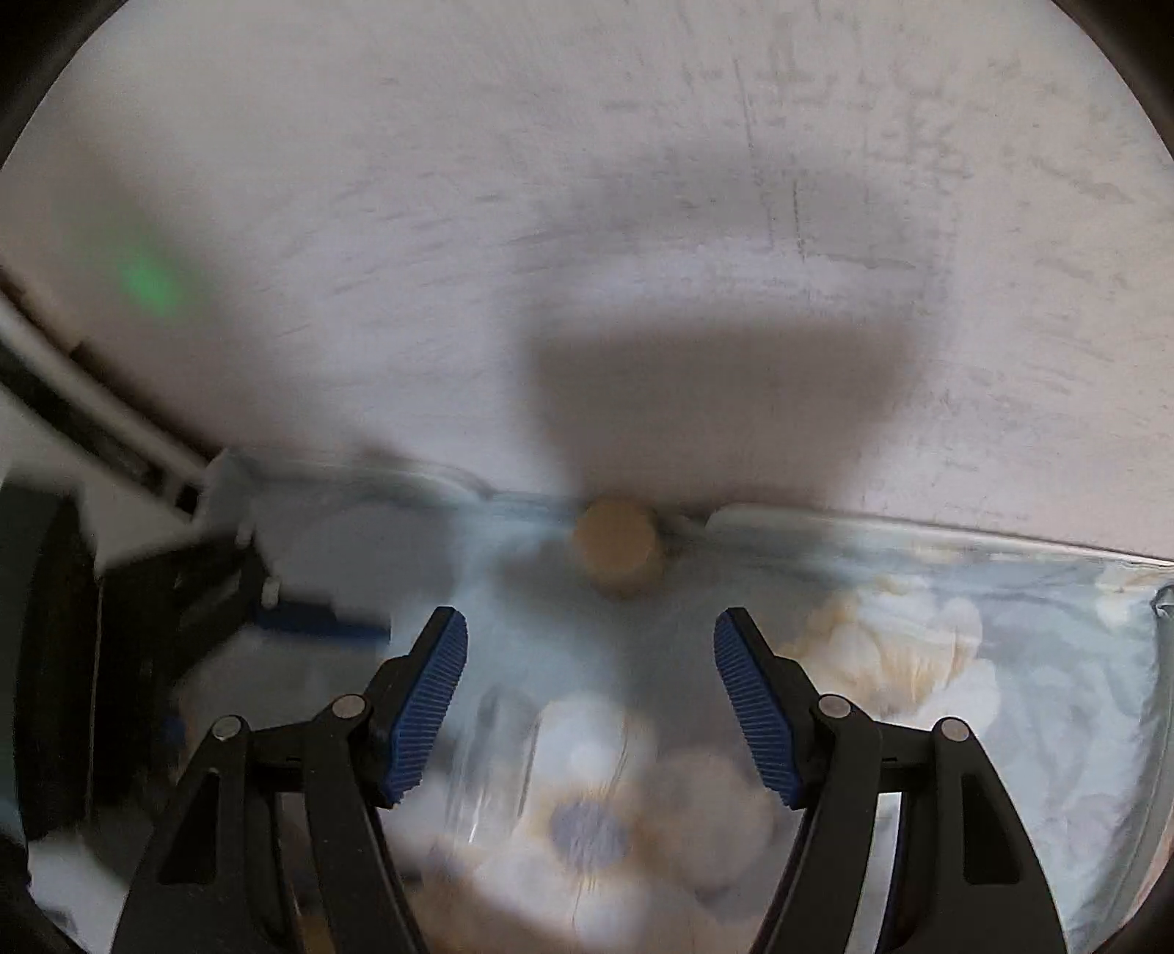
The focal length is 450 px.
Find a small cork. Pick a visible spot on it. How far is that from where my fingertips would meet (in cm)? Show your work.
Where the fingertips would meet: pixel (590, 626), depth ≈ 12.9 cm
Small cork: pixel (618, 547), depth ≈ 17.2 cm
Forward = object depth − fingertip depth = 17.2 − 12.9 = 4.3 cm
Right of the fingertips ≈ 1.1 cm
Down from the fingertips ≈ -1.9 cm
Straight-line distance = √(forward² + right² + down²) = √(4.3² + 1.1² + (-1.9)²) = 4.8 cm
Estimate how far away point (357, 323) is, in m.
0.115
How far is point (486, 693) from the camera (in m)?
0.187
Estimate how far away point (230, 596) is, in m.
0.134
